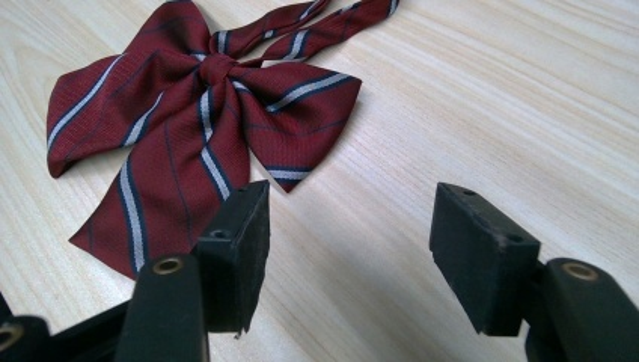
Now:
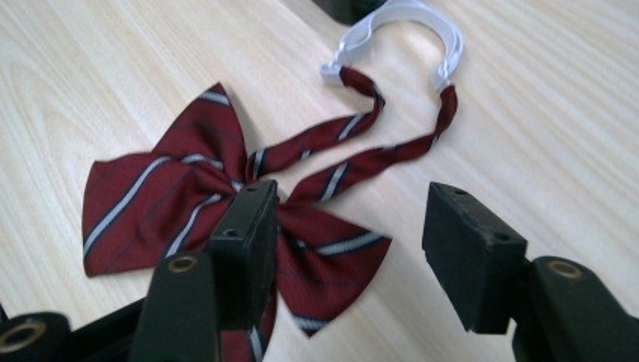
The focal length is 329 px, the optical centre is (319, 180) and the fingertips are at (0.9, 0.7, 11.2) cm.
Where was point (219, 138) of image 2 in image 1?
[181, 23]
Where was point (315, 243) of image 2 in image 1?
[284, 91]
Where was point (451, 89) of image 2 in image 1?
out of view
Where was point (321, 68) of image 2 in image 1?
out of view
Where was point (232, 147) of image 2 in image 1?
[195, 24]
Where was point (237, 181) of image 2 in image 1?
[201, 53]
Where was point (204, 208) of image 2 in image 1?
[169, 89]
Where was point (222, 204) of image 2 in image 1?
[188, 80]
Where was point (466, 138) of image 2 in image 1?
[425, 2]
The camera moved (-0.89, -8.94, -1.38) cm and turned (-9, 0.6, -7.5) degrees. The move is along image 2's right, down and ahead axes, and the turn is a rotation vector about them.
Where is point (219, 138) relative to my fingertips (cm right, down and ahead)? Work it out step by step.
In image 1: (181, 23)
Lens distortion: small
With the camera's turn undone = (181, 23) rotated by (9, -0.6, 7.5) degrees = (190, -67)
Disparity in y = -67 - 138 = -205 px
Pixels from centre = -67 - 180 = -247 px
Depth = (focal length * move down - pixels from centre * move ahead) / disparity = (329 * (-8.94) - (-247) * (-1.38)) / (-205) = (-2941.26 - 340.86) / (-205) = -3282.12 / (-205) = 16.0 cm
Right of the camera = (x - centre x) * depth / focal length = (219 - 319) * 16.0 / 329 = -4.9 cm
Down from the camera = (y - centre y) * depth / focal length = (138 - 180) * 16.0 / 329 = -2.0 cm
From the fingertips = (right, down, depth) - fingertips = (-4.9, -2.0, 16.0) - (0.9, 0.7, 11.2) = (-5.8, -2.7, 4.8) cm
Would closing now pinch that exact spot? no
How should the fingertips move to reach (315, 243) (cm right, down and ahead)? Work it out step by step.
In image 1: (284, 91)
Lens distortion: small
With the camera's turn undone = (284, 91) rotated by (9, -0.6, 7.5) degrees = (295, 28)
Disparity in y = 28 - 243 = -215 px
Pixels from centre = 28 - 180 = -152 px
Depth = (focal length * move down - pixels from centre * move ahead) / disparity = (329 * (-8.94) - (-152) * (-1.38)) / (-215) = (-2941.26 - 209.76) / (-215) = -3151.02 / (-215) = 14.7 cm
Right of the camera = (x - centre x) * depth / focal length = (315 - 319) * 14.7 / 329 = -0.2 cm
Down from the camera = (y - centre y) * depth / focal length = (243 - 180) * 14.7 / 329 = 2.8 cm
From the fingertips = (right, down, depth) - fingertips = (-0.2, 2.8, 14.7) - (0.9, 0.7, 11.2) = (-1.1, 2.1, 3.5) cm
Would closing now pinch that exact spot? no
